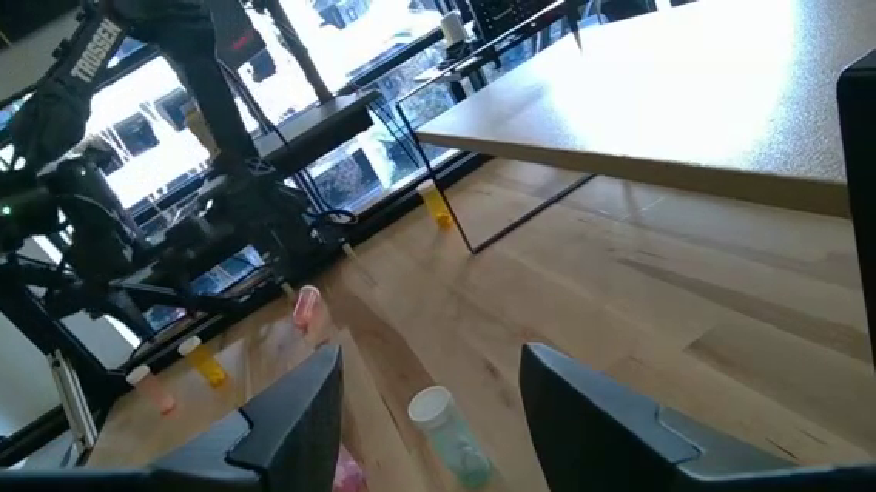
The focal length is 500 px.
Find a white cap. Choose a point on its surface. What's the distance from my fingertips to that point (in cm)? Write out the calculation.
Where the fingertips would meet: at (442, 363), depth: about 10.9 cm
White cap: at (432, 403), depth: about 28.5 cm
Ahead = object depth - fingertip depth = 28.5 - 10.9 = 17.6 cm
Right of the fingertips: about 1.2 cm
Down from the fingertips: about 5.3 cm
Distance = sqrt(ahead^2 + right^2 + down^2) = sqrt(17.6^2 + 1.2^2 + 5.3^2) = 18.4 cm
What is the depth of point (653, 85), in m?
0.274
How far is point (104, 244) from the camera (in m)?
0.516
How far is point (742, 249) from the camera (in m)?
0.356
